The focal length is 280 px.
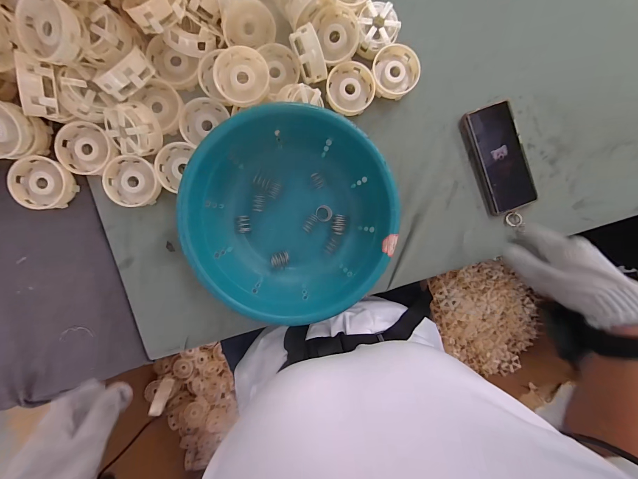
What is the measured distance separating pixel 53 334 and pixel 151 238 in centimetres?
18.7

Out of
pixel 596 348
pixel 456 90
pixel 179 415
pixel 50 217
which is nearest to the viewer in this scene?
pixel 596 348

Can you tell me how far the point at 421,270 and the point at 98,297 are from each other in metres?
0.49

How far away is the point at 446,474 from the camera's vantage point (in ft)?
0.67

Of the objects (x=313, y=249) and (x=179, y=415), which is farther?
(x=179, y=415)

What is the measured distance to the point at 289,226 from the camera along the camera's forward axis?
0.44m

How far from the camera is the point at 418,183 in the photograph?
1.487 feet

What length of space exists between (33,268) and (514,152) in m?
0.74

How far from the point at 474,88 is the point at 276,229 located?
1.278ft

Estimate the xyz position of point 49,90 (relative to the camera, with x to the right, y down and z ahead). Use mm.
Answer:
(-308, -170, 325)

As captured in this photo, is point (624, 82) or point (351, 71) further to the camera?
point (624, 82)

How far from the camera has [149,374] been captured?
1042 millimetres

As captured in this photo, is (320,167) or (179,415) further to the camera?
(179,415)

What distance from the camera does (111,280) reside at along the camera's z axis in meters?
0.41

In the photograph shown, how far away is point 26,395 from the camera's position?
407mm

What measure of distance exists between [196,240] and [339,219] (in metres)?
0.20

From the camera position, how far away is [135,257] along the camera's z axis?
41.1 cm

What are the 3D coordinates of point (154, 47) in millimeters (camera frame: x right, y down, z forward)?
(-221, -258, 382)

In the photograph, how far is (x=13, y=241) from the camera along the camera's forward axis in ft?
1.28

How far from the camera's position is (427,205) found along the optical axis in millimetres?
459

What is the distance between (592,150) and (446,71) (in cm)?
28.8

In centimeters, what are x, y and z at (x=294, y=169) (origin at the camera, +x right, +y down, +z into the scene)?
(-3.7, -10.5, 42.6)

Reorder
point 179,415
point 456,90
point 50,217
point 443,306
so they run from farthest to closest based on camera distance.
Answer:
1. point 179,415
2. point 443,306
3. point 456,90
4. point 50,217
